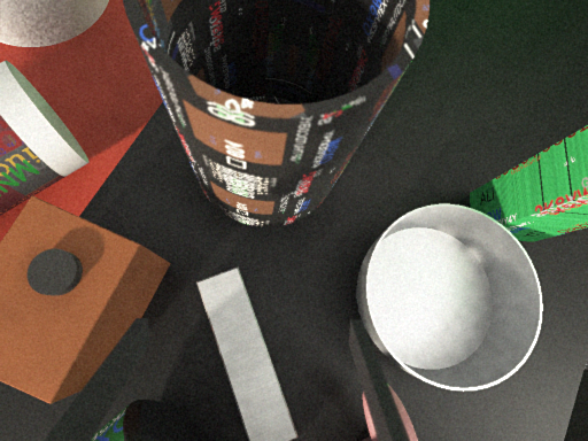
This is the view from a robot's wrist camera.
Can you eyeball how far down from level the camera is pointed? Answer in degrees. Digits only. 75
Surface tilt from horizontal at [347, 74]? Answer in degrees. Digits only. 90
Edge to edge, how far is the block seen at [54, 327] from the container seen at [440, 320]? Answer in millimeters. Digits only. 112
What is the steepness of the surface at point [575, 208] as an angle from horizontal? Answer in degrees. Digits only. 90
